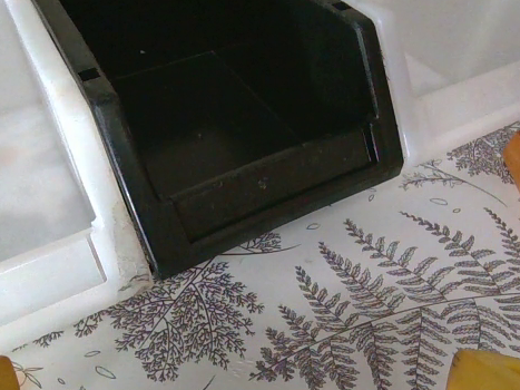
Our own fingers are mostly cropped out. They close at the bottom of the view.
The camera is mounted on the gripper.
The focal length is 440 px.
**In the approach direction, what's the distance between the fingertips and the black container at (233, 81)? Use a full sentence.**
Counting only the direction the gripper points, the black container at (233, 81) is ahead of the jaw tips by 22.3 cm.

**In the camera on the hand, the black container at (233, 81) is how much up or down from the gripper center line? Use a full sentence.**
In the gripper frame, the vertical correction needed to align with the black container at (233, 81) is 2.8 cm up.

